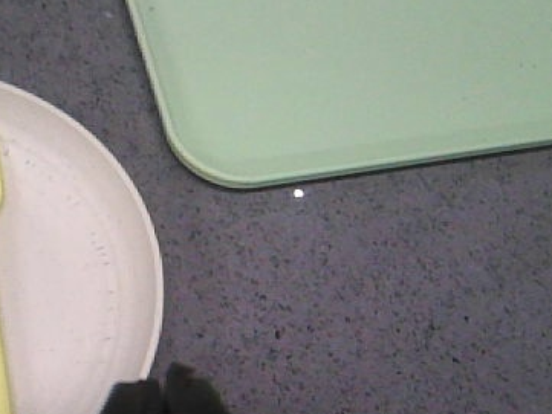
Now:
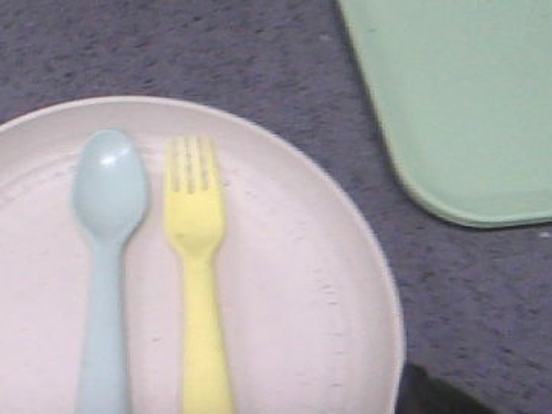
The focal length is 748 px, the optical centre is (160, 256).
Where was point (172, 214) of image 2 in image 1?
out of view
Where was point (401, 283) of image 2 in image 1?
[172, 242]
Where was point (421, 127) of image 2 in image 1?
[194, 99]
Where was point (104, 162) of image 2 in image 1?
out of view
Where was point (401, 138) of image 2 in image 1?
[175, 108]
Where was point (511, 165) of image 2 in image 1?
[274, 133]
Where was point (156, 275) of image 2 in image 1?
out of view
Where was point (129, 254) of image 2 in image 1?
out of view
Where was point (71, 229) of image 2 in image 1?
out of view
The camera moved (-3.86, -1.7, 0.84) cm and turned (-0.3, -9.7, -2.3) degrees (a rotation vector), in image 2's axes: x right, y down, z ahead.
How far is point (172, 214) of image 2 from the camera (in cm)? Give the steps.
In image 1: out of view, so can't triangulate
Depth by eye ≈ 31.8 cm
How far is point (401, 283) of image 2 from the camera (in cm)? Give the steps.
In image 1: (172, 242)
Lens distortion: small
With the camera's turn undone = (172, 242) rotated by (0.3, 9.7, 2.3) degrees = (301, 241)
Disparity in x = 301 - 401 = -100 px
Pixels from centre = 301 - 160 = 141 px
Depth = (focal length · move right - pixels from centre · move ahead) / disparity = (748 · (-3.86) - 141 · 0.84) / (-100) = (-2887.28 - 118.44) / (-100) = -3005.72 / (-100) = 30.1 cm
